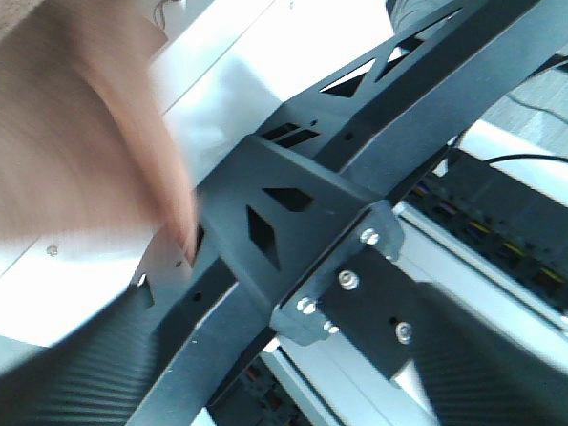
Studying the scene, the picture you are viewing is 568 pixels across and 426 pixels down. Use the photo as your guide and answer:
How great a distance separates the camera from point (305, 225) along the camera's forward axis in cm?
27.2

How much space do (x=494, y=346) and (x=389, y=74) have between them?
27.2 centimetres

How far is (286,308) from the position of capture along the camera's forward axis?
24.6 centimetres

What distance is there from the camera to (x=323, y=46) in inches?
18.14

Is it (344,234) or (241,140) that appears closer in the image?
(344,234)

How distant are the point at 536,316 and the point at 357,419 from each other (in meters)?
0.143

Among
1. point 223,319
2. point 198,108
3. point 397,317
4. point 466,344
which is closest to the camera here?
point 466,344

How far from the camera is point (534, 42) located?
0.306 m

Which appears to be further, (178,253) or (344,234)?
(178,253)

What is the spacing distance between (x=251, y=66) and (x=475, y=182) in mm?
216

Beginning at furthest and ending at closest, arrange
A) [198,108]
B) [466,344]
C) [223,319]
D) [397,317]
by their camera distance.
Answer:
1. [198,108]
2. [223,319]
3. [397,317]
4. [466,344]

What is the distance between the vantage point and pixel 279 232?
0.935 ft

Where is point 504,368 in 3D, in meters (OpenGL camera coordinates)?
(0.037, -0.026, -0.081)

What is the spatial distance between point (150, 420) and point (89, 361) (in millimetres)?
262

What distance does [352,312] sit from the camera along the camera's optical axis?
247 mm

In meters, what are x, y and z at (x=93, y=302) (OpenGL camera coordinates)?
(-0.178, -0.083, -0.443)

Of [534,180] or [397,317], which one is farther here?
[534,180]

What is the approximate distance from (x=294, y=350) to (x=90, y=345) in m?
0.295

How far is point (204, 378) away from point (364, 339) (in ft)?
0.489

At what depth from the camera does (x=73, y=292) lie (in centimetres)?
42.5

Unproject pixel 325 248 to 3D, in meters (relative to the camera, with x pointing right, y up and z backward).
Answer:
(0.021, -0.019, -0.247)

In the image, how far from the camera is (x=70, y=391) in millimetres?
75

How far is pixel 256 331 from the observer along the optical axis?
0.362 meters
